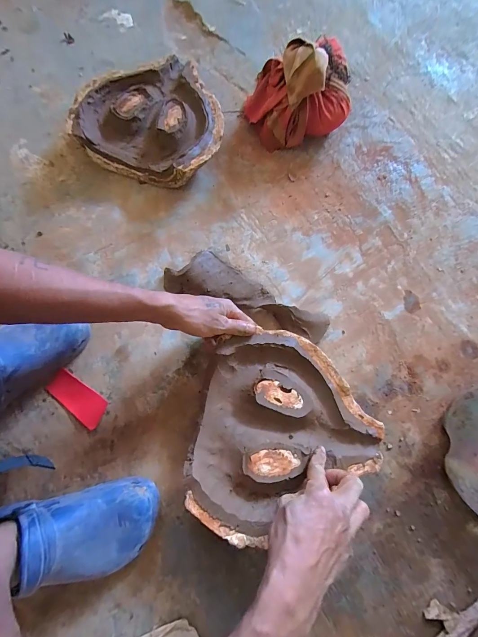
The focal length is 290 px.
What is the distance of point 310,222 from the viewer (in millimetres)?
550

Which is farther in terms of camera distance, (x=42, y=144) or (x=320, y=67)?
(x=42, y=144)

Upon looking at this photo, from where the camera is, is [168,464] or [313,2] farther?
[313,2]

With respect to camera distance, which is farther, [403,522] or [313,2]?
[313,2]

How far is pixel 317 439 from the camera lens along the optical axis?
1.387ft

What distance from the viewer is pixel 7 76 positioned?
0.645 metres

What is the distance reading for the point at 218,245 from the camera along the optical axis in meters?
0.537

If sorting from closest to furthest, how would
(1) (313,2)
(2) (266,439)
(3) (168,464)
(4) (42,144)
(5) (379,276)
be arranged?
(2) (266,439), (3) (168,464), (5) (379,276), (4) (42,144), (1) (313,2)

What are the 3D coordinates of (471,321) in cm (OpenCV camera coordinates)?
(40.0, 0.6, 50.1)

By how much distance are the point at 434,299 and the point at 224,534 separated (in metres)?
0.498

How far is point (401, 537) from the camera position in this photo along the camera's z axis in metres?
0.430

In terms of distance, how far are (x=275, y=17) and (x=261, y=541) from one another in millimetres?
1010

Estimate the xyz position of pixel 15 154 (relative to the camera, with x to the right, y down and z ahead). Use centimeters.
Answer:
(-45.4, -33.3, 59.1)

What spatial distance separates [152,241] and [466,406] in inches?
22.10

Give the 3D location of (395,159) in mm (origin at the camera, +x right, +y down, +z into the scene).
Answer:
(312, -317, 580)

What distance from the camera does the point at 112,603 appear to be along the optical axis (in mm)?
406

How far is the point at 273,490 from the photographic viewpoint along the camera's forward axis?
39.4cm

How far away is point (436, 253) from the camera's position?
0.532 m

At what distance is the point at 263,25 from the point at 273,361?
769 millimetres

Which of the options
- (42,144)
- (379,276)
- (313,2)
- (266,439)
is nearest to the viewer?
(266,439)

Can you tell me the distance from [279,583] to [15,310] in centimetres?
38.1

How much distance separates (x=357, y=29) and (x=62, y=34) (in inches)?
25.17

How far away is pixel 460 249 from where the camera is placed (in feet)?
1.753
